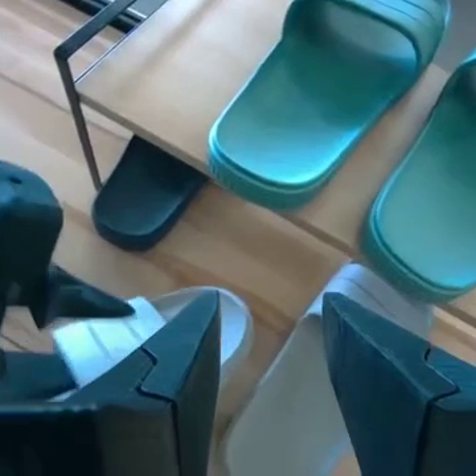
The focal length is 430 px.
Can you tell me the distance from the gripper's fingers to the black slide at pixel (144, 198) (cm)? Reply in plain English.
I'd put it at 32.6 centimetres.
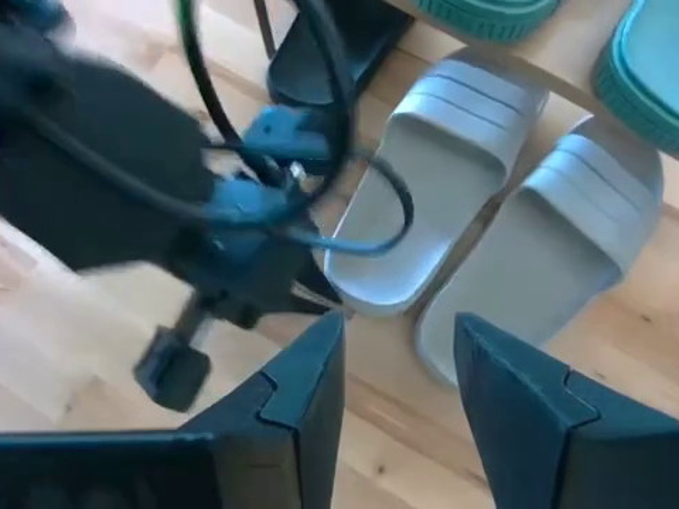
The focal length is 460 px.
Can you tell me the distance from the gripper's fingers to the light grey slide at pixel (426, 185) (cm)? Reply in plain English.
I'd put it at 25.7 centimetres.
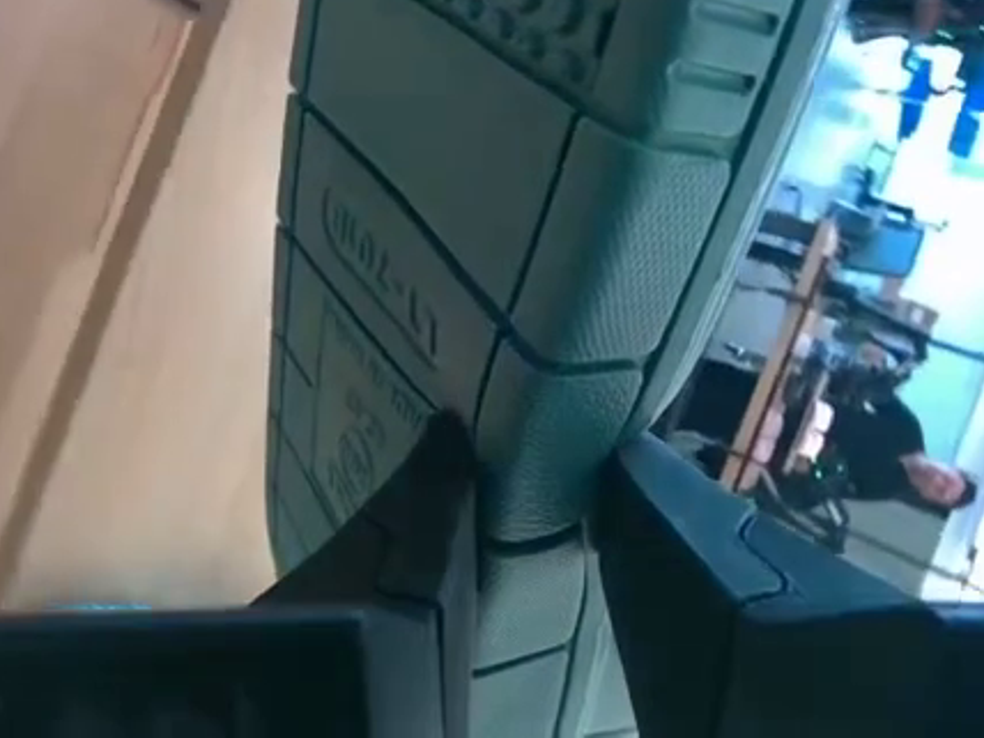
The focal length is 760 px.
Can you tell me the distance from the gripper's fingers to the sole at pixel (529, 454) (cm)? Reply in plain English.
I'd put it at 2.0 centimetres.
